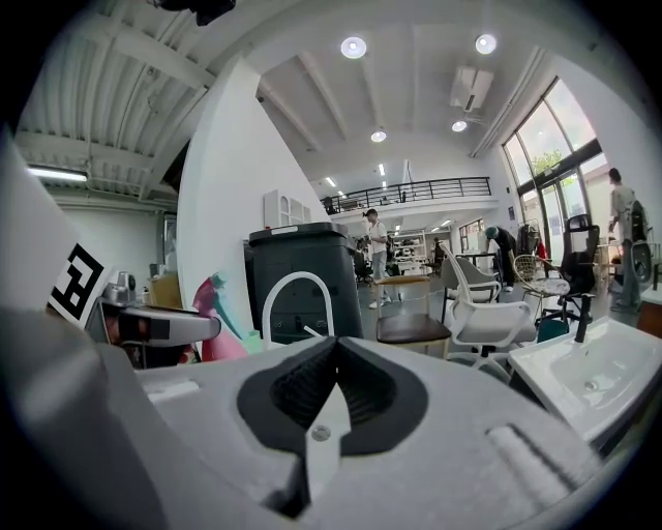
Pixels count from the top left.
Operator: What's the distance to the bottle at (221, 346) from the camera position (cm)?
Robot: Approximately 15.3 centimeters.
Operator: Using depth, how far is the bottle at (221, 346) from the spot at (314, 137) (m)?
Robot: Approximately 6.737 meters.
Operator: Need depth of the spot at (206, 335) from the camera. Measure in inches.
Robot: Approximately 5.1 inches.
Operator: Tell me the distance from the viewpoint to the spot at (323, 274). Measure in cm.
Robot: Approximately 73.1 centimeters.
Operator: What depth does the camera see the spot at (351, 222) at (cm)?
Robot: Approximately 591.9 centimeters.
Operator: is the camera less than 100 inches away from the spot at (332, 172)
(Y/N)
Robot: N.
